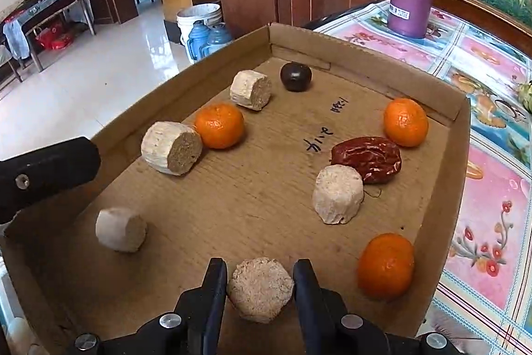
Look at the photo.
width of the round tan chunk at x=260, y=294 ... 2.6 centimetres
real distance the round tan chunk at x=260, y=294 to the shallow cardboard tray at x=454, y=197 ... 11.4 centimetres
